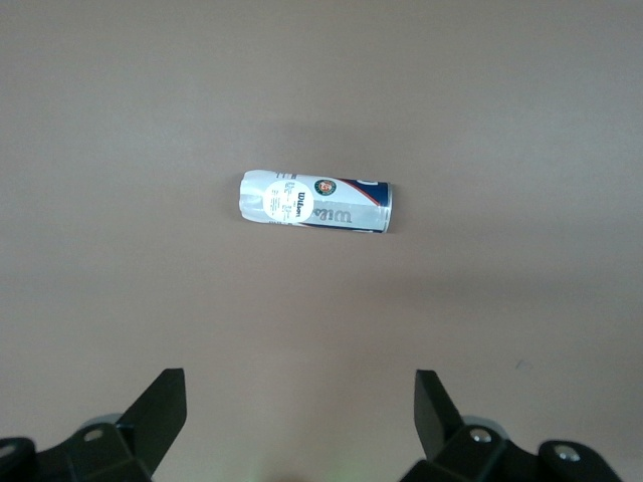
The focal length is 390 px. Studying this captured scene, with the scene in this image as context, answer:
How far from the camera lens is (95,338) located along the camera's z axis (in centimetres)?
64.5

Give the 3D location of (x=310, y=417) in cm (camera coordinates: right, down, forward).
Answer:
(-2.4, 29.7, 67.0)

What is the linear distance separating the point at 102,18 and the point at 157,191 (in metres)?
0.256

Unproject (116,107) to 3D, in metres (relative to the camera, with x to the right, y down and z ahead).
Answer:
(-0.314, -0.207, 0.581)

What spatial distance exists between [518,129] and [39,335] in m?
0.839

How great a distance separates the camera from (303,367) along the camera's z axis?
2.146 feet

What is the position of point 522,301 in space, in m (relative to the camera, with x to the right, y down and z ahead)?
(0.325, 0.093, 0.635)

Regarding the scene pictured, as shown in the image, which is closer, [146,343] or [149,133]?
[149,133]

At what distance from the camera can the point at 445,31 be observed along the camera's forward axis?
0.562m

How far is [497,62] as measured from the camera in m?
0.570

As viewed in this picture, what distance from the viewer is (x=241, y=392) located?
66.2cm

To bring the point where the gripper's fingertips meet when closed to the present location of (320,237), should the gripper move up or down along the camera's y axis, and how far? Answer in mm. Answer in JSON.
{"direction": "up", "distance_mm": 75}

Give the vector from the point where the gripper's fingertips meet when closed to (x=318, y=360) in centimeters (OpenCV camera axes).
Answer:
(0.1, 13.2, 48.8)

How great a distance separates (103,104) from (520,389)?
0.814m

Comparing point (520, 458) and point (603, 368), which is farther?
point (603, 368)

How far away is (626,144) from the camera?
1.939ft

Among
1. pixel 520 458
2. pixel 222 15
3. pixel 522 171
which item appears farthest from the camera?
pixel 522 171

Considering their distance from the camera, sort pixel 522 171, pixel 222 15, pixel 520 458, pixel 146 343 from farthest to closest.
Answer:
pixel 146 343, pixel 522 171, pixel 222 15, pixel 520 458

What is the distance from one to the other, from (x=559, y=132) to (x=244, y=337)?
591mm

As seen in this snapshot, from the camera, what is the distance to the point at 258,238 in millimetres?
616

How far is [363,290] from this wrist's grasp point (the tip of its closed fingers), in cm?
47.3

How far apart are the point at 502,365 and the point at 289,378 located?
0.361 meters

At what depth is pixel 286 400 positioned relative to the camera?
66.5 cm

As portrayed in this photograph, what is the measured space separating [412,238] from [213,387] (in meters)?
0.416

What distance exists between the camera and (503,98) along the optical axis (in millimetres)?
579

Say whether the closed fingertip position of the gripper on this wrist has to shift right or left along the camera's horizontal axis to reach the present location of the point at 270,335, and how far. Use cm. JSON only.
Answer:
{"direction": "left", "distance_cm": 7.9}

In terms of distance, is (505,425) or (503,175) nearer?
(503,175)
